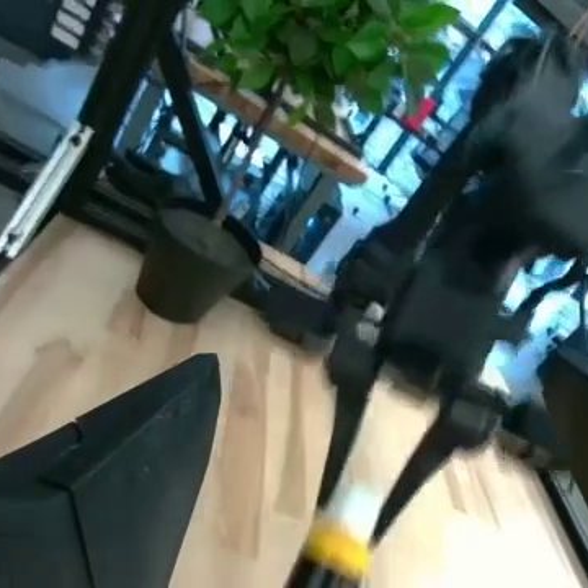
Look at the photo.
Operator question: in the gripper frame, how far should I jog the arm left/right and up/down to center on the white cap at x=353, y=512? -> It's 0.7 centimeters to the left and 14.0 centimeters down.
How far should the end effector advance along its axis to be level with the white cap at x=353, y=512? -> About 11.3 centimeters along the axis.
